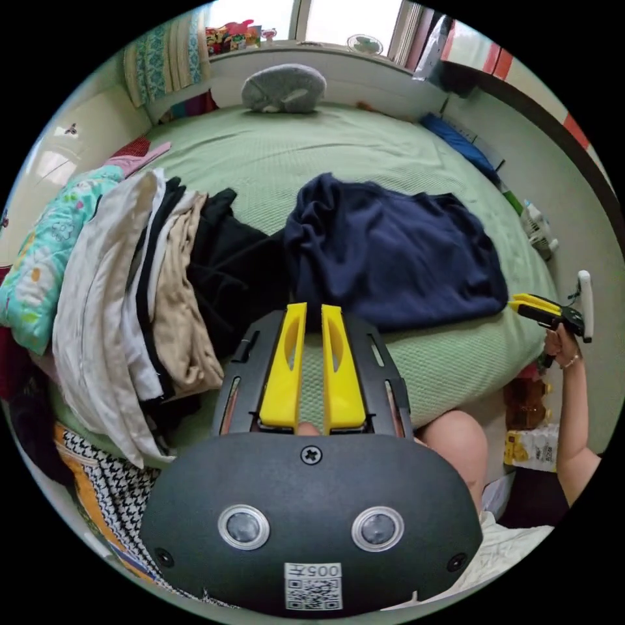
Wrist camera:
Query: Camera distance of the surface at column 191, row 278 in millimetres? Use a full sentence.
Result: The surface at column 191, row 278 is at a depth of 219mm.
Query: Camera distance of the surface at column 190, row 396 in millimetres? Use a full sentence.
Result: The surface at column 190, row 396 is at a depth of 216mm.
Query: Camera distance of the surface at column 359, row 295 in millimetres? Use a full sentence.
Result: The surface at column 359, row 295 is at a depth of 274mm.
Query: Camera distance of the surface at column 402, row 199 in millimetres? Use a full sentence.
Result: The surface at column 402, row 199 is at a depth of 359mm.
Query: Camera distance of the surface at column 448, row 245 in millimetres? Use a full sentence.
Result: The surface at column 448, row 245 is at a depth of 314mm.
